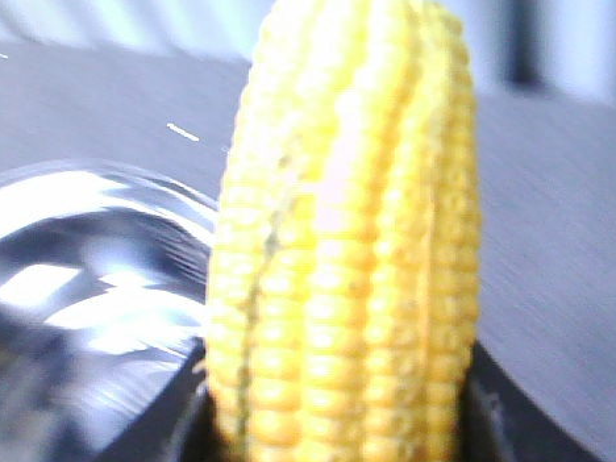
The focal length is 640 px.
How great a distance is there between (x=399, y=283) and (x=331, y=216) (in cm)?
1.3

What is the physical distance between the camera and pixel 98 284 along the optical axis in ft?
1.188

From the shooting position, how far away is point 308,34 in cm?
9.8

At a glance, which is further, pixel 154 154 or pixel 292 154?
pixel 154 154

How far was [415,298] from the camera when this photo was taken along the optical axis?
89 mm

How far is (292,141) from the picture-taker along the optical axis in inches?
3.60

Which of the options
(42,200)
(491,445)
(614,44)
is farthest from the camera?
(614,44)

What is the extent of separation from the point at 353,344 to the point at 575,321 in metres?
0.328

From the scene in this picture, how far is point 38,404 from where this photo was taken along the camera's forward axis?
0.360 meters

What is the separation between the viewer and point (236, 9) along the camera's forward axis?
53.6cm

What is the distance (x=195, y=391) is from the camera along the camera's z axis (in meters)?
0.097

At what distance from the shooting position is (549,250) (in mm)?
407

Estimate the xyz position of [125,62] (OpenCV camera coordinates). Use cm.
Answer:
(-17.4, -16.1, 61.4)

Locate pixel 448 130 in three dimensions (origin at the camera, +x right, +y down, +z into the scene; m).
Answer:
(0.021, -0.015, 0.096)

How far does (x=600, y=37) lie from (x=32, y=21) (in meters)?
0.535

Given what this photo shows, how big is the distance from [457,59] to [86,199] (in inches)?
10.97

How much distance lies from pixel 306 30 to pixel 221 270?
3.9 centimetres

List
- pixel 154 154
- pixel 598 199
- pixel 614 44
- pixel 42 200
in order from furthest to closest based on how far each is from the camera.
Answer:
1. pixel 154 154
2. pixel 614 44
3. pixel 598 199
4. pixel 42 200

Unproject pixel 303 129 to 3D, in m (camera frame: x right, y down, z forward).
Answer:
(-0.001, -0.014, 0.091)

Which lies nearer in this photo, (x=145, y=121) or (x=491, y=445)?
(x=491, y=445)

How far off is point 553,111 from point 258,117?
426mm

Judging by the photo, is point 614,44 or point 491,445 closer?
point 491,445

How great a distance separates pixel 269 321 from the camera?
0.089 meters
